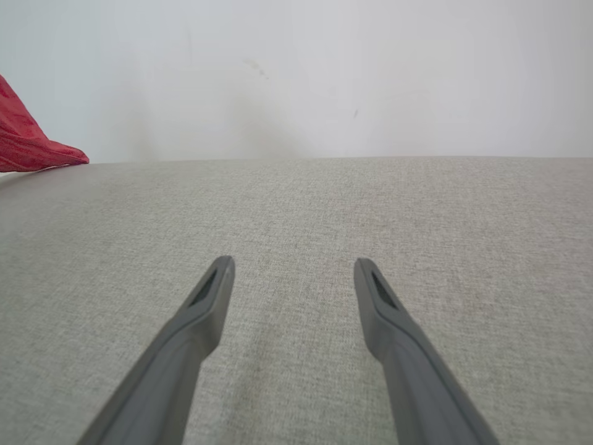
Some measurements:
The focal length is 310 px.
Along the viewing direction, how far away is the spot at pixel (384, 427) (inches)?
4.1
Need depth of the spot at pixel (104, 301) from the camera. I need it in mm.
167
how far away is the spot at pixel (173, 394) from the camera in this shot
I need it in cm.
6.2
